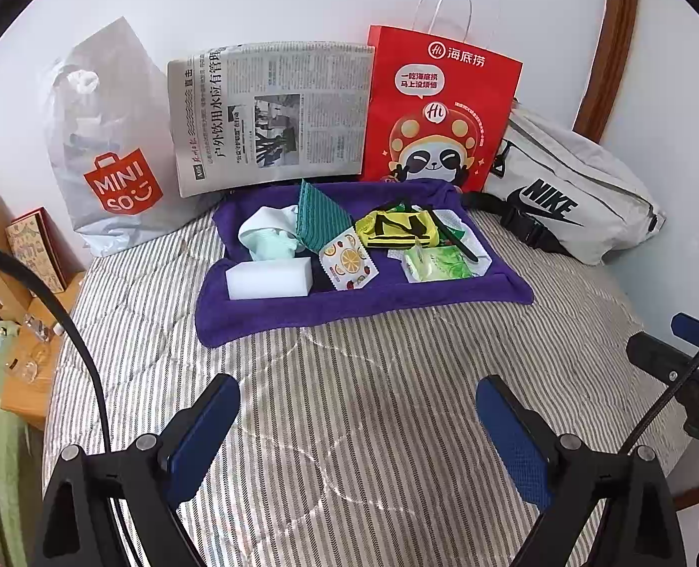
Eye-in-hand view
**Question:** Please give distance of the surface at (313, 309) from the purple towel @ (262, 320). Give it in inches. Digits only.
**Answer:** 2.1

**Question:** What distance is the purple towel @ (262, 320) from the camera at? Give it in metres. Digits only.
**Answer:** 0.297

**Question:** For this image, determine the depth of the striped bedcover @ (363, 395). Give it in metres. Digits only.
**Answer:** 0.270

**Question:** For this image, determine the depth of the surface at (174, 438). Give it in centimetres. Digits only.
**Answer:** 6.8

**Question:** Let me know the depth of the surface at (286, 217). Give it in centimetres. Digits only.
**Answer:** 34.1

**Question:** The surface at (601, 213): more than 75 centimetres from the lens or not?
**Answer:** no

